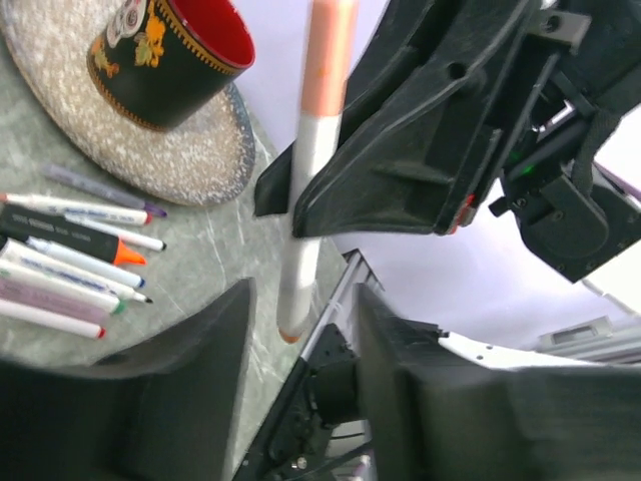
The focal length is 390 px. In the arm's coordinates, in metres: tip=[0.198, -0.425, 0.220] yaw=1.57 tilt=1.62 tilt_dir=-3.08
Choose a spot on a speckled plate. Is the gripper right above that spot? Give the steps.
Speckled plate: pixel (198, 164)
Spot straight below the gripper: (303, 289)
Offset right in the image ≈ 0.021 m, ignoring height (the point only appears left of the landing spot because of the viewpoint)
Offset up in the image ≈ 0.260 m
Image right, in the arm's axes = (cos(yaw), sin(yaw)) = (cos(1.57), sin(1.57)) = (0.001, 1.000)
Image up, in the arm's axes = (-sin(yaw), cos(yaw)) = (-1.000, 0.001)
Move = offset right × image right + offset up × image up = 0.021 × (0.001, 1.000) + 0.260 × (-1.000, 0.001) = (-0.260, 0.021) m
New position = tip + move = (0.198, -0.425) + (-0.260, 0.021) = (-0.062, -0.404) m
Length of the move = √((-0.260)² + 0.021²) = 0.261 m
Lined up (within 0.02 m)? 0.261 ≥ 0.02, so no
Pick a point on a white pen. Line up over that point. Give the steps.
White pen: pixel (54, 205)
Spot straight below the gripper: (303, 289)
Offset right in the image ≈ -0.065 m
Offset up in the image ≈ 0.118 m
Image right, in the arm's axes = (cos(yaw), sin(yaw)) = (cos(1.57), sin(1.57)) = (0.001, 1.000)
Image up, in the arm's axes = (-sin(yaw), cos(yaw)) = (-1.000, 0.001)
Move = offset right × image right + offset up × image up = -0.065 × (0.001, 1.000) + 0.118 × (-1.000, 0.001) = (-0.118, -0.065) m
New position = tip + move = (0.198, -0.425) + (-0.118, -0.065) = (0.080, -0.490) m
Length of the move = √((-0.118)² + (-0.065)²) = 0.135 m
Lined up to begin with (within 0.02 m)? 0.135 ≥ 0.02, so no
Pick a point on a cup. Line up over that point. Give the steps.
Cup: pixel (163, 55)
Spot straight below the gripper: (303, 289)
Offset right in the image ≈ -0.074 m
Offset up in the image ≈ 0.235 m
Image right, in the arm's axes = (cos(yaw), sin(yaw)) = (cos(1.57), sin(1.57)) = (0.001, 1.000)
Image up, in the arm's axes = (-sin(yaw), cos(yaw)) = (-1.000, 0.001)
Move = offset right × image right + offset up × image up = -0.074 × (0.001, 1.000) + 0.235 × (-1.000, 0.001) = (-0.235, -0.074) m
New position = tip + move = (0.198, -0.425) + (-0.235, -0.074) = (-0.037, -0.499) m
Length of the move = √((-0.235)² + (-0.074)²) = 0.246 m
Lined up to begin with (within 0.02 m)? 0.246 ≥ 0.02, so no
